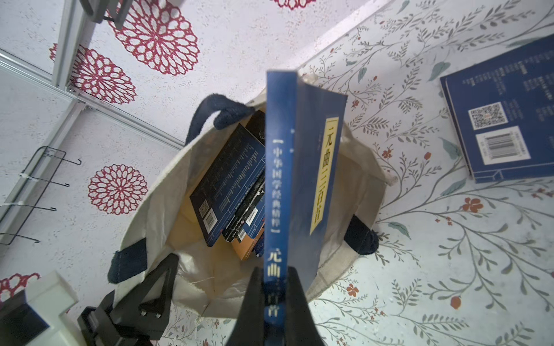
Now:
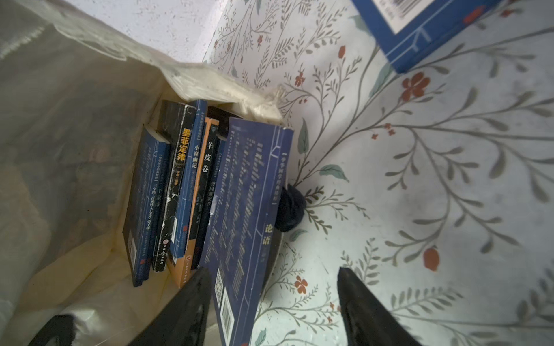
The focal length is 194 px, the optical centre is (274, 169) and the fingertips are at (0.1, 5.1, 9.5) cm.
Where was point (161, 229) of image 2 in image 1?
[243, 212]
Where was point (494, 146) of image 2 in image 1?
[508, 258]
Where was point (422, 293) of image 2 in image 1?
[444, 319]
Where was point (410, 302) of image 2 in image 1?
[435, 321]
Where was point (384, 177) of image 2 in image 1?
[437, 247]
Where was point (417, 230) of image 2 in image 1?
[451, 284]
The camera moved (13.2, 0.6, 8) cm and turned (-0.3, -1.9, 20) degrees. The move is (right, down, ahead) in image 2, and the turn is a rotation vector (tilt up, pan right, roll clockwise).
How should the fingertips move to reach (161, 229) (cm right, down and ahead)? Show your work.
In image 1: (243, 212)
Lens distortion: small
Without the rotation = (243, 212) rotated by (0.3, 1.9, -20) degrees = (266, 218)
Shift in x = 266 - 161 = 105 px
Pixels from centre = 266 - 274 = -8 px
Depth = (focal length * move right - pixels from centre * move ahead) / shift = (194 * 13.2 - (-8) * 8) / 105 = (2560.8 - (-64)) / 105 = 2624.8 / 105 = 25.0 cm
Right of the camera ~ -14.6 cm
Down from the camera ~ 7.2 cm
Offset = (right, down, depth) - fingertips = (-14.6, 7.2, 25.0) - (0.1, 5.1, 9.5) = (-14.7, 2.1, 15.5) cm
Between the fingers? no
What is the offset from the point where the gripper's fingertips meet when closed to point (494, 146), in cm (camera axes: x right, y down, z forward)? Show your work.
In image 1: (508, 258)
Lens distortion: small
Without the rotation = (508, 258) rotated by (0.3, 1.9, -20) degrees = (541, 171)
Shift in x = 541 - 494 = 47 px
Pixels from centre = 541 - 274 = 267 px
Depth = (focal length * move right - pixels from centre * move ahead) / shift = (194 * 13.2 - 267 * 8) / 47 = (2560.8 - 2136) / 47 = 424.8 / 47 = 9.0 cm
Right of the camera = (x - centre x) * depth / focal length = (494 - 274) * 9.0 / 194 = 10.2 cm
Down from the camera = (y - centre y) * depth / focal length = (146 - 169) * 9.0 / 194 = -1.1 cm
Offset = (right, down, depth) - fingertips = (10.2, -1.1, 9.0) - (0.1, 5.1, 9.5) = (10.1, -6.2, -0.5) cm
Between the fingers? no
